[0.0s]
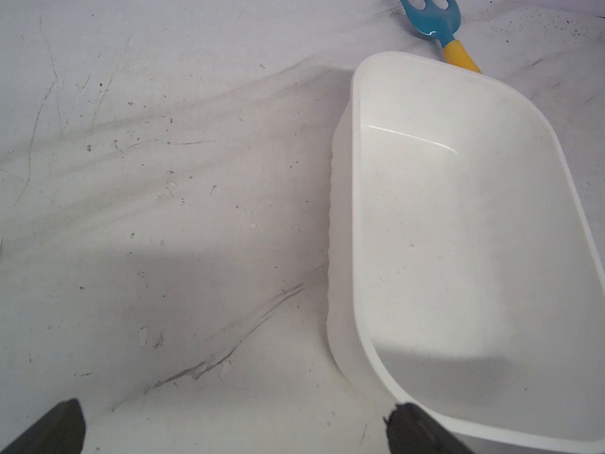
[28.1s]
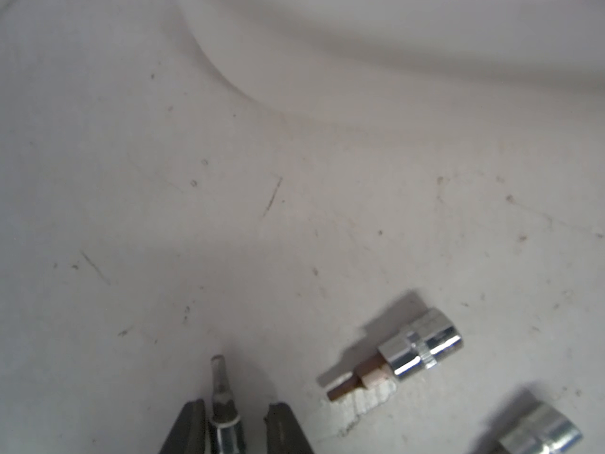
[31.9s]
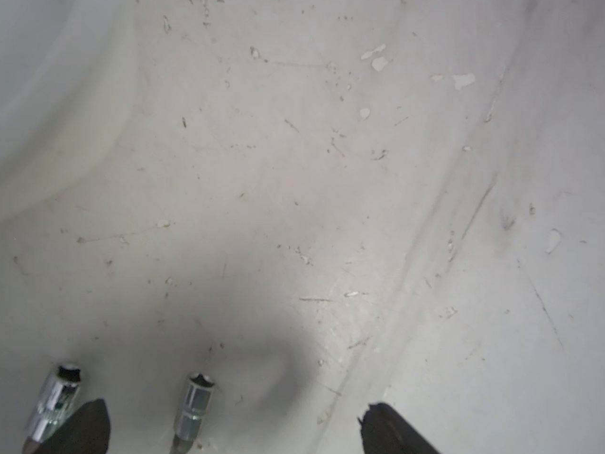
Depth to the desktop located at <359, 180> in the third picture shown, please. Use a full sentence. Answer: The camera sees the desktop located at <359, 180> in the third picture shown at a depth of 12.9 cm.
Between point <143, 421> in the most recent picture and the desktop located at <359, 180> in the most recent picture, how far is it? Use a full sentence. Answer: The actual distance between the desktop located at <359, 180> in the most recent picture and point <143, 421> in the most recent picture is close to 11.3 cm.
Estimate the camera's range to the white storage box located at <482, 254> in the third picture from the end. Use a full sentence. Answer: The depth of the white storage box located at <482, 254> in the third picture from the end is 29.9 cm.
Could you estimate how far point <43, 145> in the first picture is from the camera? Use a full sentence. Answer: Point <43, 145> in the first picture has a depth from the camera of 21.1 cm.
